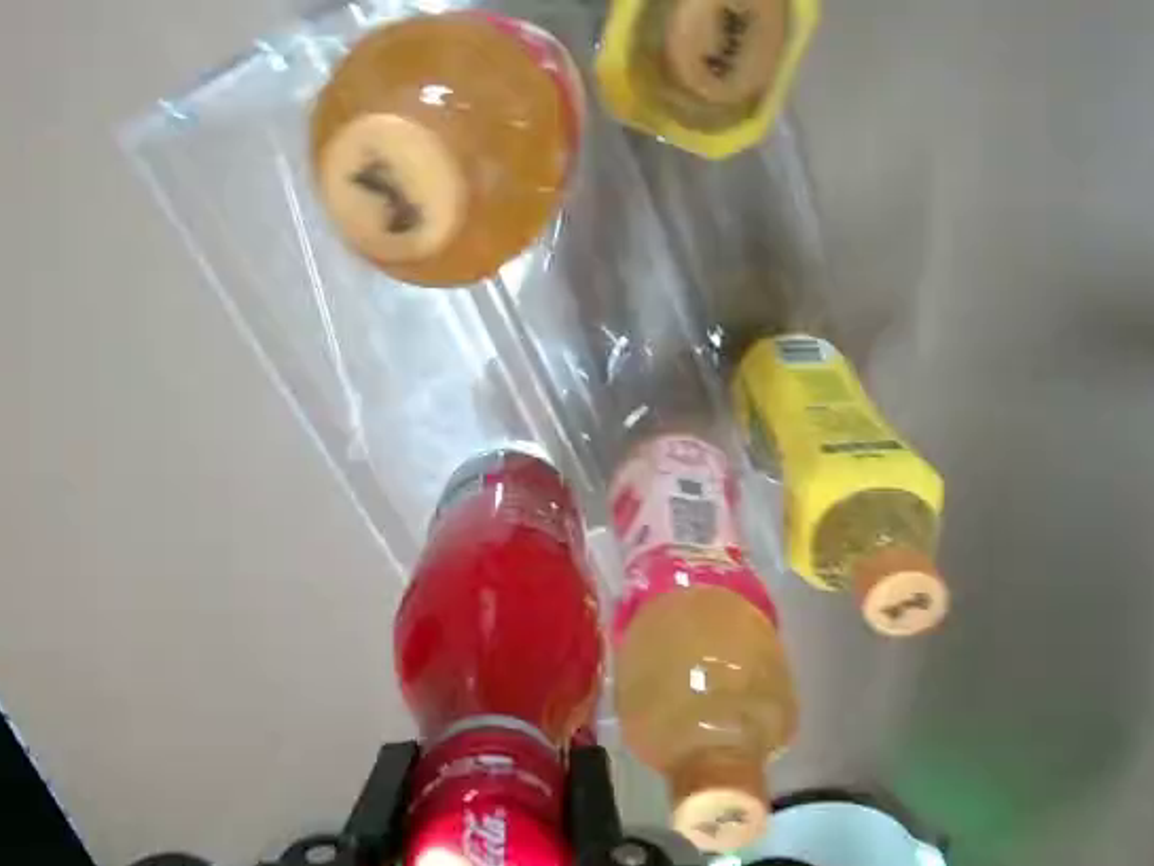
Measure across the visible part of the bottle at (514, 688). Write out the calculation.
Actual size ≈ 4.4 cm
Edges: (401, 688), (598, 688)
Apparent size = 598 - 401 = 197 px
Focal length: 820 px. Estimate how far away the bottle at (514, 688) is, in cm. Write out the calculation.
Depth = focal length * actual size / apparent size = 820 * 4.4 / 197 = 18.3 cm
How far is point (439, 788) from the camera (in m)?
0.135
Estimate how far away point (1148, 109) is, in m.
0.398
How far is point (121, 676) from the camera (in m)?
0.649
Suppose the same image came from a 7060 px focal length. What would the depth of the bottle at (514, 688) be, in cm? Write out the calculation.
Depth = focal length * actual size / apparent size = 7060 * 4.4 / 197 = 157.7 cm
